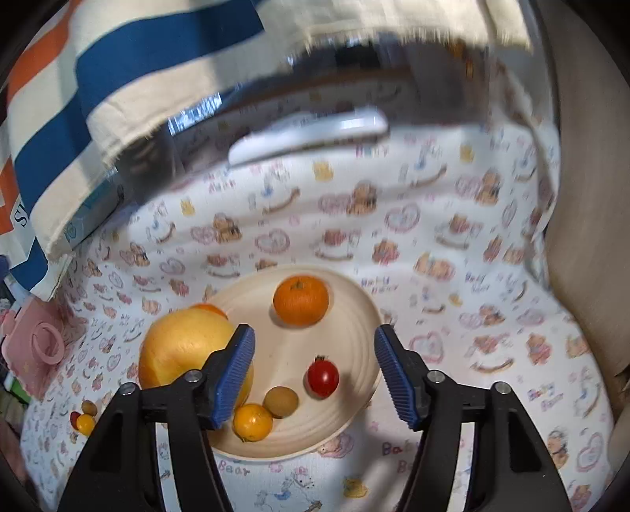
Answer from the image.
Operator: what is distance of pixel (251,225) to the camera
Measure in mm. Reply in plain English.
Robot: 222 mm from the camera.
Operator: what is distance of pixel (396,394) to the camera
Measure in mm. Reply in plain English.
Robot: 80 mm from the camera.
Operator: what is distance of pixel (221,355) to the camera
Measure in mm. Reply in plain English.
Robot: 88 mm from the camera.
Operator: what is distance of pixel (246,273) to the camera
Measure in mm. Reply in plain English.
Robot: 277 mm from the camera.
